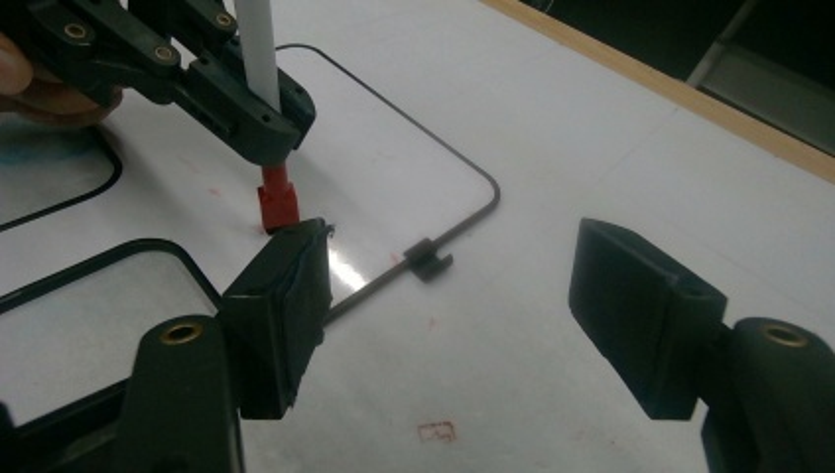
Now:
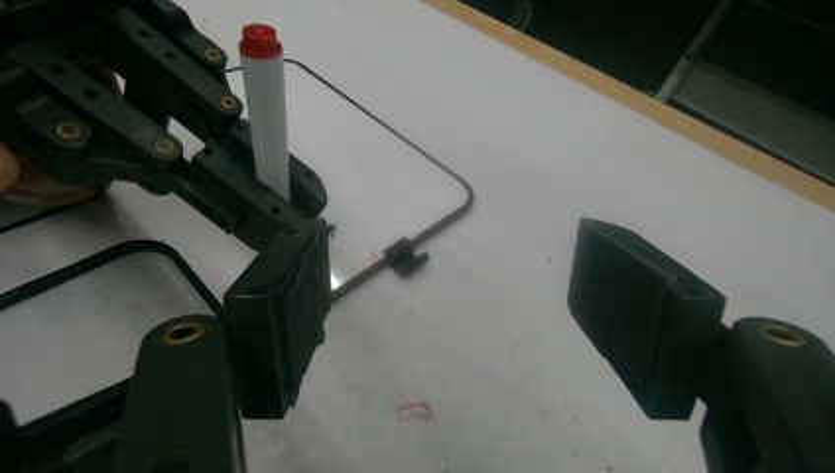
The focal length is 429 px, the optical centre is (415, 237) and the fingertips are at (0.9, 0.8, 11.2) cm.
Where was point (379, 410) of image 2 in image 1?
[398, 430]
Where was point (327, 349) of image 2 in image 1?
[343, 360]
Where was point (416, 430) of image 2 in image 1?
[438, 452]
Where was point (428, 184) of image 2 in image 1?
[451, 180]
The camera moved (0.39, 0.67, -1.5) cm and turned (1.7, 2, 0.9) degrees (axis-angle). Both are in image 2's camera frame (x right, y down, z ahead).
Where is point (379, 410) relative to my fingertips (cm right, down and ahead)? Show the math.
Match in image 1: (398, 430)
Lens distortion: small
With the camera's turn undone = (398, 430) rotated by (-1.7, -2, -0.9) degrees = (386, 446)
Disparity in y = 446 - 410 = 36 px
Pixels from centre = 446 - 237 = 209 px
Depth = (focal length · move down - pixels from centre · move ahead) / disparity = (429 · 0.67 - 209 · (-1.5)) / 36 = (287.43 - (-313.5)) / 36 = 600.93 / 36 = 16.7 cm
Right of the camera = (x - centre x) · depth / focal length = (379 - 415) · 16.7 / 429 = -1.4 cm
Down from the camera = (y - centre y) · depth / focal length = (410 - 237) · 16.7 / 429 = 6.7 cm
Offset = (right, down, depth) - fingertips = (-1.4, 6.7, 16.7) - (0.9, 0.8, 11.2) = (-2.3, 5.9, 5.5) cm
Between the fingers? no
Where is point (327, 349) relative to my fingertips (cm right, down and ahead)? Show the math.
Match in image 1: (343, 360)
Lens distortion: small
With the camera's turn undone = (343, 360) rotated by (-1.7, -2, -0.9) degrees = (329, 376)
Disparity in y = 376 - 349 = 27 px
Pixels from centre = 376 - 237 = 139 px
Depth = (focal length · move down - pixels from centre · move ahead) / disparity = (429 · 0.67 - 139 · (-1.5)) / 27 = (287.43 - (-208.5)) / 27 = 495.93 / 27 = 18.4 cm
Right of the camera = (x - centre x) · depth / focal length = (327 - 415) · 18.4 / 429 = -3.8 cm
Down from the camera = (y - centre y) · depth / focal length = (349 - 237) · 18.4 / 429 = 4.8 cm
Offset = (right, down, depth) - fingertips = (-3.8, 4.8, 18.4) - (0.9, 0.8, 11.2) = (-4.7, 4.0, 7.2) cm
Between the fingers? no
